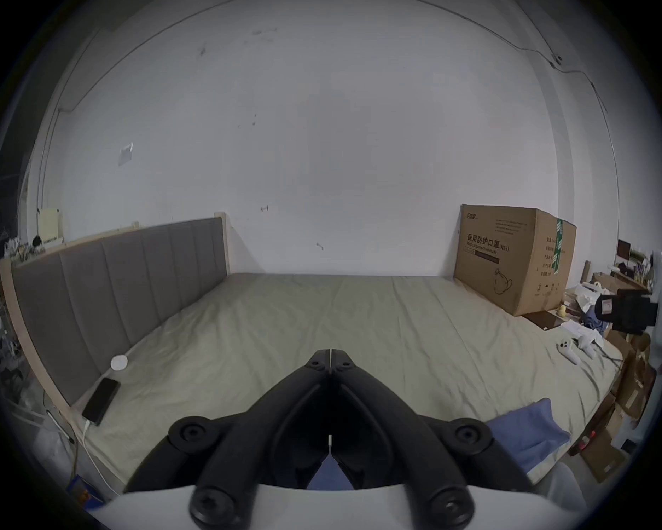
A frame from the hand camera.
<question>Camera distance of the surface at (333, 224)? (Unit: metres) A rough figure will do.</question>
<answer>1.15 m</answer>
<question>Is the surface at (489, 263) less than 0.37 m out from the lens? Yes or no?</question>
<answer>No</answer>
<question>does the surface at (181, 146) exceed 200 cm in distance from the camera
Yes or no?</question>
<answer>No</answer>
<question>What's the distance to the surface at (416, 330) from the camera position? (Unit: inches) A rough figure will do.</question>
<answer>24 in</answer>
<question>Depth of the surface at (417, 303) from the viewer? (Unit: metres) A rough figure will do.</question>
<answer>0.82 m</answer>
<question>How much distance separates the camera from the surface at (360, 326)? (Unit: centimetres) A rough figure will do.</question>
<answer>65 cm</answer>
